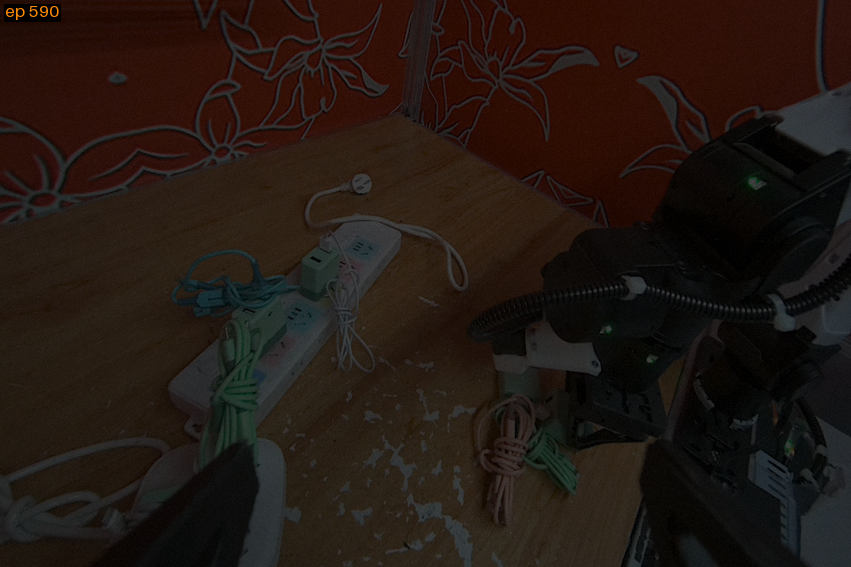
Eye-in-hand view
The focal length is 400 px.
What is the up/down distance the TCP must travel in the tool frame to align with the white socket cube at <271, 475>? 20.9 cm down
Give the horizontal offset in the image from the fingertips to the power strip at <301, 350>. 14.3 cm to the left
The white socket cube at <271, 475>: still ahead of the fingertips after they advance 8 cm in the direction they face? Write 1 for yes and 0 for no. 1
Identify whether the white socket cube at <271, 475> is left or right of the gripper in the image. Left
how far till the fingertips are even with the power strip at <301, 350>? About 24.6 cm
